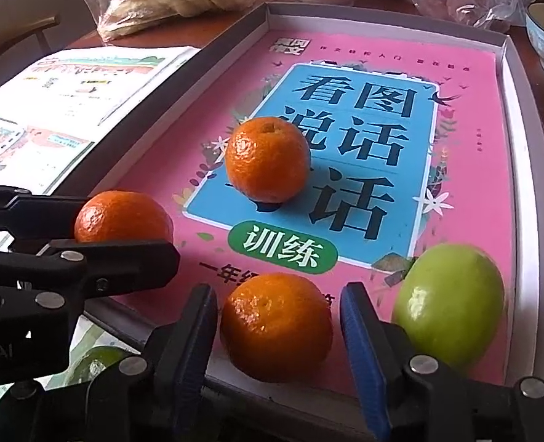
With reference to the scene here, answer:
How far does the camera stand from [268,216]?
0.603 feet

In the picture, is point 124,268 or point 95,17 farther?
point 95,17

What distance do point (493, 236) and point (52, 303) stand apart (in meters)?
0.177

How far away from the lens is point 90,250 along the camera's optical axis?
111 mm

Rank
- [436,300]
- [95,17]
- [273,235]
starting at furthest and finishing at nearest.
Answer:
[95,17], [273,235], [436,300]

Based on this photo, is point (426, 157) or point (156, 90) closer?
point (426, 157)

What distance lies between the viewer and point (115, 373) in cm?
7.6

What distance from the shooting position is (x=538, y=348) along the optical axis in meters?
0.107

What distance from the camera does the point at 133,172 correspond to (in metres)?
0.215

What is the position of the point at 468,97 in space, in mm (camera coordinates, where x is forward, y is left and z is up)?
(232, -140, 86)

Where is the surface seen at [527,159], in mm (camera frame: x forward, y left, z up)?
(173, -142, 32)

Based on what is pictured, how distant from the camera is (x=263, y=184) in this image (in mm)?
170

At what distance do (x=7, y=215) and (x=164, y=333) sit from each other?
0.089 m

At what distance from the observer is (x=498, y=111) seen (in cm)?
22.0

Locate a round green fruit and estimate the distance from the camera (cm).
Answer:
(448, 304), 10.4 cm

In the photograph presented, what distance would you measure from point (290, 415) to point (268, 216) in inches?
4.04

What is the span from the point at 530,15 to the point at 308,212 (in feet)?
0.968

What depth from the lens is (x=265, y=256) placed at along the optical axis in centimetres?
16.9
